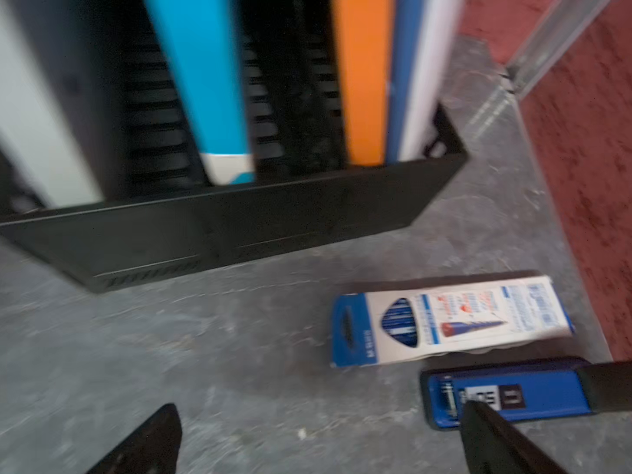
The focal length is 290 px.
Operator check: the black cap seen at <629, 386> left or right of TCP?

right

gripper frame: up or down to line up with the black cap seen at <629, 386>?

down

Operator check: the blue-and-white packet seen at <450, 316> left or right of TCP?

right

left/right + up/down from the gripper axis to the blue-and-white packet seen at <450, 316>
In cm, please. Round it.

right 9 cm; down 5 cm

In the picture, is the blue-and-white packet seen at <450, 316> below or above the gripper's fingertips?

above

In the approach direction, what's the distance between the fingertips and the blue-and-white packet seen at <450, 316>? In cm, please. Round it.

11 cm

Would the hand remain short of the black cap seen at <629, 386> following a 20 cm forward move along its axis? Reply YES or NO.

NO

